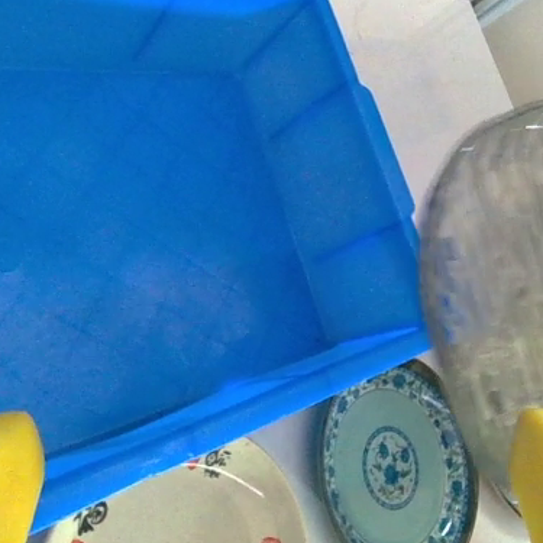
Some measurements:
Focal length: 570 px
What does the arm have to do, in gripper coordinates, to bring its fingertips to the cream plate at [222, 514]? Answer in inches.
Left by 1.1 in; down by 8.2 in; forward by 5.7 in.
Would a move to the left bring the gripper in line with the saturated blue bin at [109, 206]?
Yes.
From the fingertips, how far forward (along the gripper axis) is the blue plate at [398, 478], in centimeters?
Around 21.2 cm.
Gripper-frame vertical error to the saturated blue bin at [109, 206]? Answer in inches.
Down by 2.5 in.
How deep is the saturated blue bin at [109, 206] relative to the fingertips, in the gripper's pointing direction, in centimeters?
Around 23.9 cm.
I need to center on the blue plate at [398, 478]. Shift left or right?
Right.
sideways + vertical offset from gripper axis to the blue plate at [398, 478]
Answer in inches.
Right by 3.5 in; down by 10.1 in.
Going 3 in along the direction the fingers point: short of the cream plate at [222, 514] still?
Yes.
